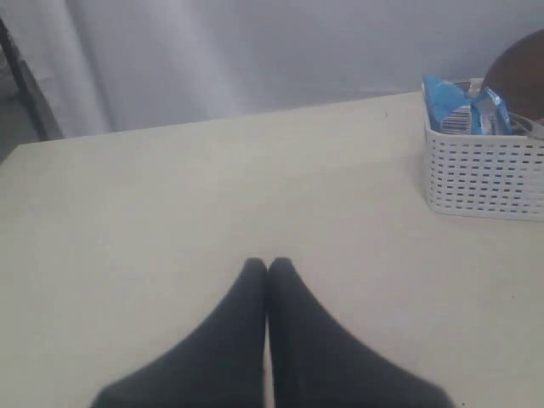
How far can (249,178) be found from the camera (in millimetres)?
529

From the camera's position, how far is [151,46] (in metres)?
0.663

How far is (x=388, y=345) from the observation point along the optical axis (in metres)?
0.312

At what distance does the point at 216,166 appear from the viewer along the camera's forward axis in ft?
1.856

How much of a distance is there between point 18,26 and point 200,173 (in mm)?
377

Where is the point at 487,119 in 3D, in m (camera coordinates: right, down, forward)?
(0.198, -0.060, 0.384)

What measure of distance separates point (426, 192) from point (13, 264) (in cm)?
44.5

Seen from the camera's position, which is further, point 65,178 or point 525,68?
point 65,178

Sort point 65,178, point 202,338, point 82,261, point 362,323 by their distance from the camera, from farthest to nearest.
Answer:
point 65,178 → point 82,261 → point 362,323 → point 202,338

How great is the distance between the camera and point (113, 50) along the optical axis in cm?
66.1

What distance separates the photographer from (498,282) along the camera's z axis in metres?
0.350

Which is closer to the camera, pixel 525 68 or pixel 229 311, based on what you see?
pixel 229 311

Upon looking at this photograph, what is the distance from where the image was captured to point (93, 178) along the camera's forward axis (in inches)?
22.61

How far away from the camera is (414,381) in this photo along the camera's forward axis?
60 mm

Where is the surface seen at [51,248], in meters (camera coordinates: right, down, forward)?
(-0.234, 0.068, 0.452)

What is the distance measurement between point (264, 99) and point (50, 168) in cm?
35.7

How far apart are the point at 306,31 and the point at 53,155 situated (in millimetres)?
443

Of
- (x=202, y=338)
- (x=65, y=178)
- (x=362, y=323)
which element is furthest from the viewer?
(x=65, y=178)

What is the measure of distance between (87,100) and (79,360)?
0.489 meters

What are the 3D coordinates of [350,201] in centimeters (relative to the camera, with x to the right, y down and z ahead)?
(9.0, 1.8, 46.7)

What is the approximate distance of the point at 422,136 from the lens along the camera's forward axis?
577 mm

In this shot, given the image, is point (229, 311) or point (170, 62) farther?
point (170, 62)

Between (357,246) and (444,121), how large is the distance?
14.8 cm
